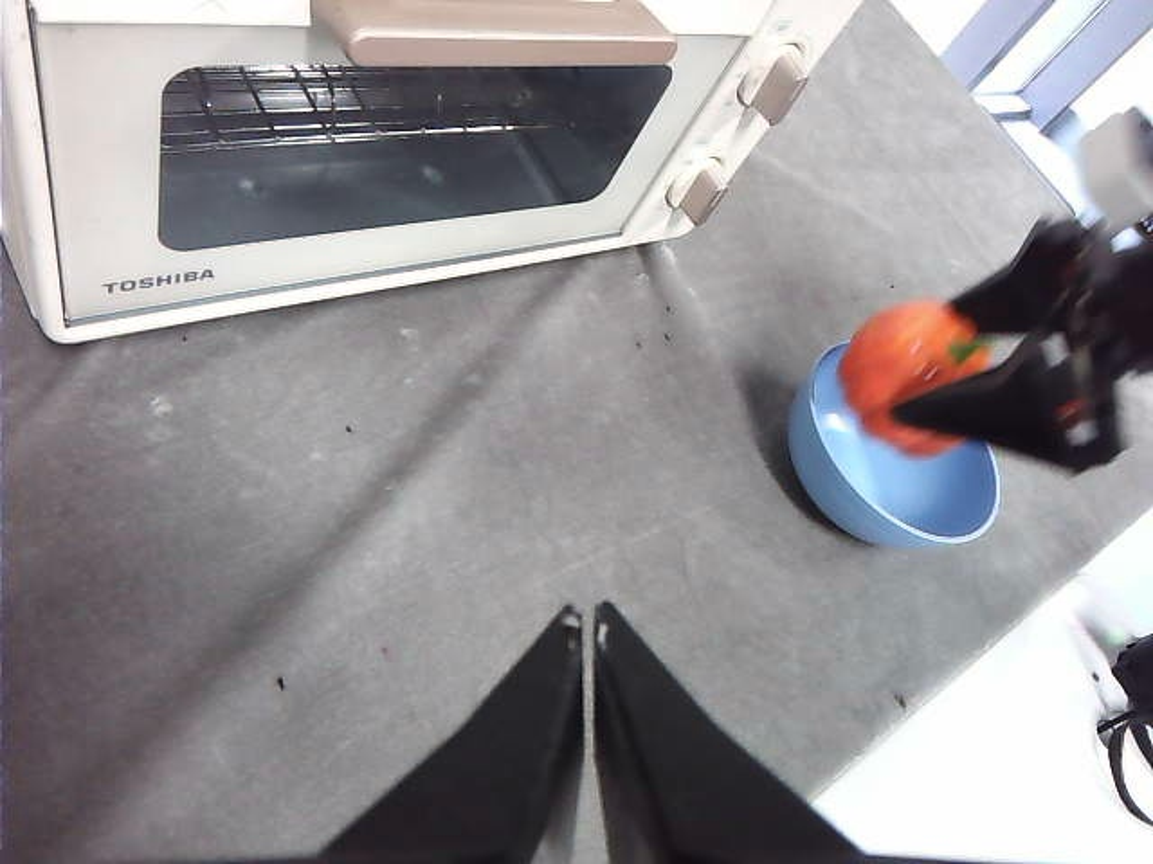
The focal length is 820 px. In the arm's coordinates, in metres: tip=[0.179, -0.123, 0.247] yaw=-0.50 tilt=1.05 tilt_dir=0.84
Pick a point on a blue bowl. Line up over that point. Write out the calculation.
Blue bowl: at (943, 499)
Where the gripper would land: (364, 858)
Error right in the picture ~ 0.307 m
Error up in the picture ~ 0.210 m
Picture right, in the arm's axes = (cos(yaw), sin(yaw)) = (cos(-0.50), sin(-0.50)) = (0.878, -0.479)
Picture up, in the arm's axes = (-sin(yaw), cos(yaw)) = (0.479, 0.878)
Move = error right * picture right + error up * picture up = 0.307 * (0.878, -0.479) + 0.210 * (0.479, 0.878) = (0.370, 0.037) m
Goal = tip + move = (0.179, -0.123) + (0.370, 0.037) = (0.549, -0.086) m
Distance to move = sqrt(0.370**2 + 0.037**2) = 0.372 m
Lined up already (within 0.02 m)? 0.372 >= 0.02, so no
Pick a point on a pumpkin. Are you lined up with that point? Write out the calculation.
Pumpkin: at (914, 346)
Where the gripper would land: (364, 858)
Error right in the picture ~ 0.217 m
Error up in the picture ~ 0.224 m
Picture right, in the arm's axes = (cos(yaw), sin(yaw)) = (cos(-0.50), sin(-0.50)) = (0.878, -0.479)
Picture up, in the arm's axes = (-sin(yaw), cos(yaw)) = (0.479, 0.878)
Move = error right * picture right + error up * picture up = 0.217 * (0.878, -0.479) + 0.224 * (0.479, 0.878) = (0.298, 0.093) m
Goal = tip + move = (0.179, -0.123) + (0.298, 0.093) = (0.477, -0.030) m
Distance to move = sqrt(0.298**2 + 0.093**2) = 0.312 m
Lined up (within 0.02 m)? 0.312 >= 0.02, so no
